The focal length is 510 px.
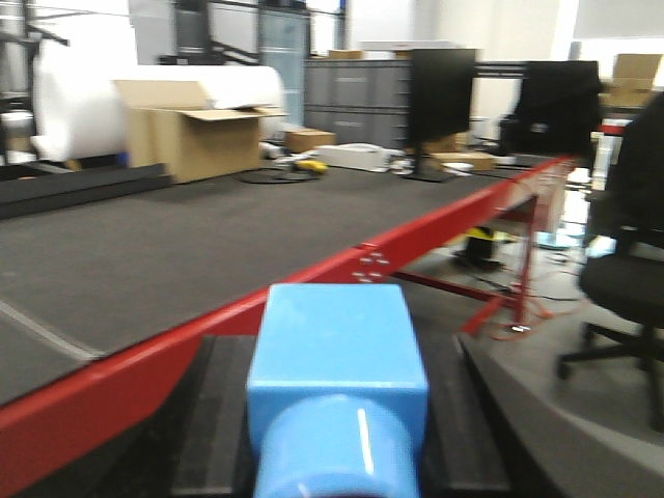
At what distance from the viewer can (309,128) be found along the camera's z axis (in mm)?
2520

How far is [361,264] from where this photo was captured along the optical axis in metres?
1.092

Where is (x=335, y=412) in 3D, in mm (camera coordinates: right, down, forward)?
(1, 29, 84)

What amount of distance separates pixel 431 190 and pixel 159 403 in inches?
44.93

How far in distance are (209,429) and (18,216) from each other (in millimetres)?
1514

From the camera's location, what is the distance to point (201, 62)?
2.455m

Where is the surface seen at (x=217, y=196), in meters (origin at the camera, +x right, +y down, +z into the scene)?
(-0.350, -0.108, 1.569)

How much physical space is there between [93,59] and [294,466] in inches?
73.08

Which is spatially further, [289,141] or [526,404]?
[289,141]

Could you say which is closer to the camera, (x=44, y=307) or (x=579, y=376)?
(x=44, y=307)

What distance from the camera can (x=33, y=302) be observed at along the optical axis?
33.37 inches

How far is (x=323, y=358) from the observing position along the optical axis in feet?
0.307

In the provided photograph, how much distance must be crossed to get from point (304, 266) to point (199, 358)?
0.918m

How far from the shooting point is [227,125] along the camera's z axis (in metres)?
1.810

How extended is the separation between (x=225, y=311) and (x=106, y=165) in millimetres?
1381

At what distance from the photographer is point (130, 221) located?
130.7 centimetres

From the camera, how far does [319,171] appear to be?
1.878 metres

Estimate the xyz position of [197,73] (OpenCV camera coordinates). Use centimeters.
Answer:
(-54.1, -64.2, 208.0)

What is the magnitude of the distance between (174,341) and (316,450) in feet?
2.362

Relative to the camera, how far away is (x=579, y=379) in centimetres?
194.5

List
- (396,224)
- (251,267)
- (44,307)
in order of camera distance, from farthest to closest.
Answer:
(396,224)
(251,267)
(44,307)

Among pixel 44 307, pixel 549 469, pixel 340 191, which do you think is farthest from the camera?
pixel 340 191

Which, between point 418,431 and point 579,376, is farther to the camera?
point 579,376
